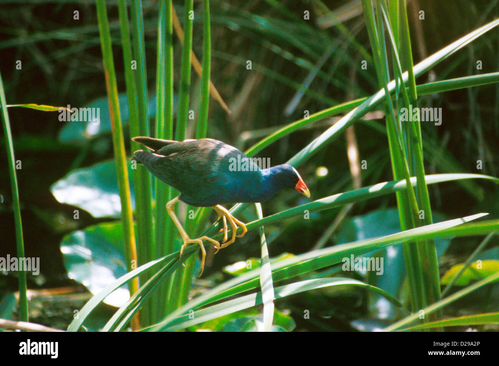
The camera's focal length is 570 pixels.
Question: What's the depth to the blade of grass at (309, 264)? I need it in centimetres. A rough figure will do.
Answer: 82 cm.

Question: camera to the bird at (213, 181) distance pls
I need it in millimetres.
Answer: 869 mm.

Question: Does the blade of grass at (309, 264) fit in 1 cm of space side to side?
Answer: No.

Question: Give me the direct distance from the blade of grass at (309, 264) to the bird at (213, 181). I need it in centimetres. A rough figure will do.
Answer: 19 cm.

